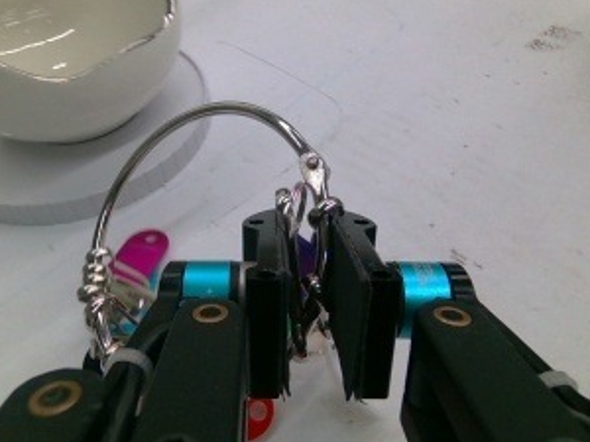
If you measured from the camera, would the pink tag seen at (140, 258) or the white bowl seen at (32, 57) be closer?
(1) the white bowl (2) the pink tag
(2)
